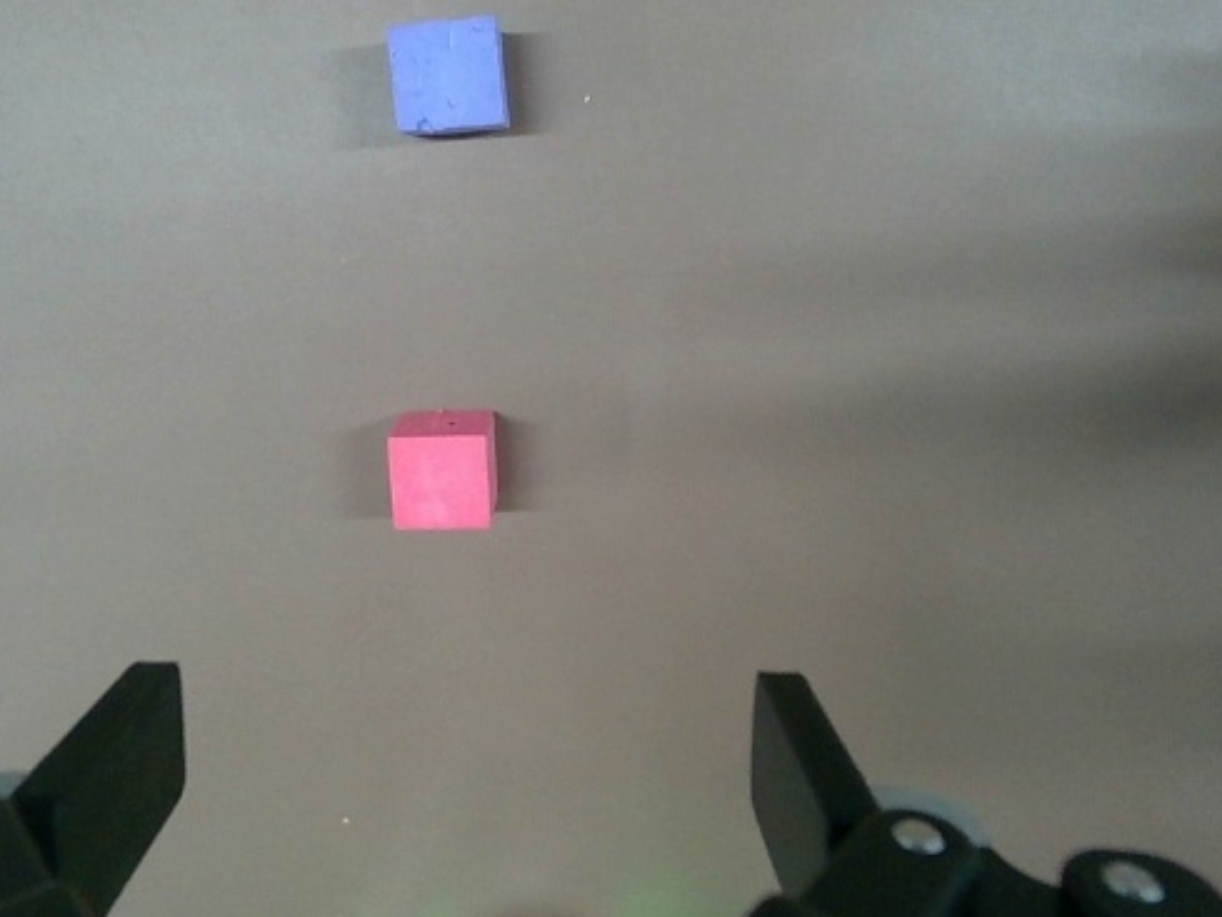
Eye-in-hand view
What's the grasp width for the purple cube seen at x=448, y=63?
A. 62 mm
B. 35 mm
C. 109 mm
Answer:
A. 62 mm
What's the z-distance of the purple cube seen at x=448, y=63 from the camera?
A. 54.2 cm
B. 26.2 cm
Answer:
A. 54.2 cm
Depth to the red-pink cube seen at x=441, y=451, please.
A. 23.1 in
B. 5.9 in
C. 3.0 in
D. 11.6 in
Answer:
A. 23.1 in
